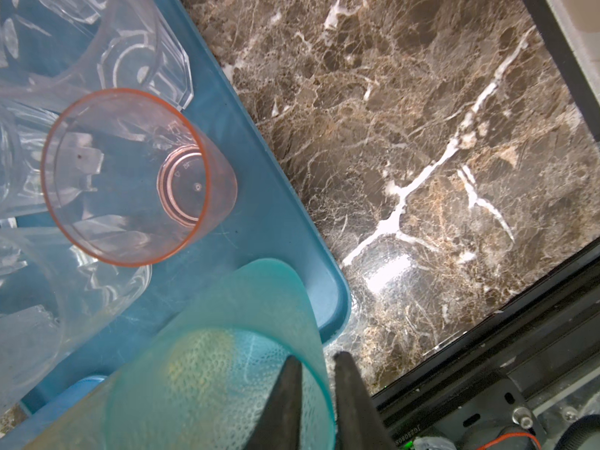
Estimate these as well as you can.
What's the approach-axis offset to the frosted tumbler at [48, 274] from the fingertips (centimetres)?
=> Roughly 3.2 centimetres.
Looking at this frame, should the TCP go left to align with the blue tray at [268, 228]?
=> yes
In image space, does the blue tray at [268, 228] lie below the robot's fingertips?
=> No.
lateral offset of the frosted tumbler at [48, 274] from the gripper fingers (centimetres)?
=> Probably 12.7 centimetres to the left.
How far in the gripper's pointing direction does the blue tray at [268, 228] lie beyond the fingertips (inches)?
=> Roughly 4.3 inches.
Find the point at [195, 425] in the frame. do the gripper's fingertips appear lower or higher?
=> In the frame, the gripper's fingertips appear higher than the point at [195, 425].
